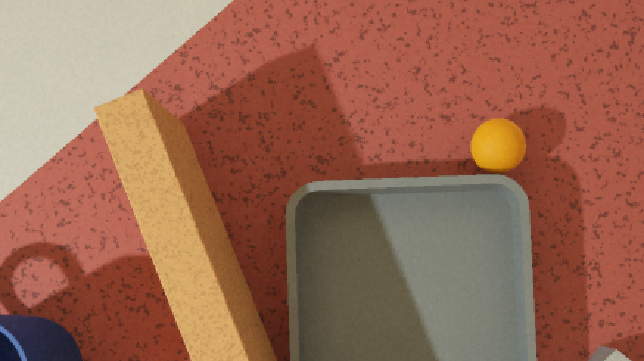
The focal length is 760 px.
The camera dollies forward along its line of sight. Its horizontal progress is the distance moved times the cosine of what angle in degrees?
80 degrees.
